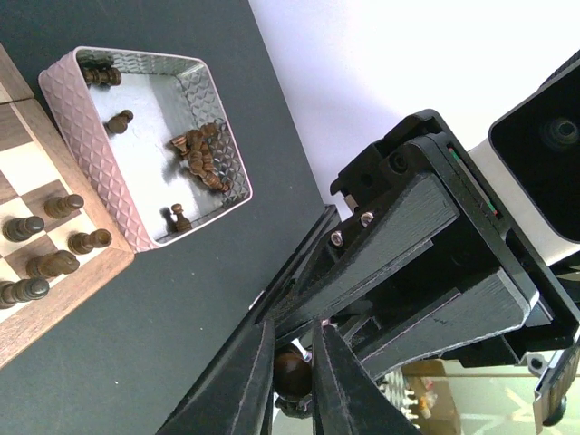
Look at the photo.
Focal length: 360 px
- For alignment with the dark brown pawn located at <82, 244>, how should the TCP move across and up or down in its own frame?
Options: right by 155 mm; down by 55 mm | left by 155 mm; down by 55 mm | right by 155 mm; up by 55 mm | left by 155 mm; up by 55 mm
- left by 155 mm; down by 55 mm
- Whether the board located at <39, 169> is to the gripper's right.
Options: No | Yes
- No
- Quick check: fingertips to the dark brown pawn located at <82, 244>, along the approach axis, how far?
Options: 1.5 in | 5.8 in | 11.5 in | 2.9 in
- 5.8 in
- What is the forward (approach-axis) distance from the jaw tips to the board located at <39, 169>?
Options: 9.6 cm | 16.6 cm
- 16.6 cm
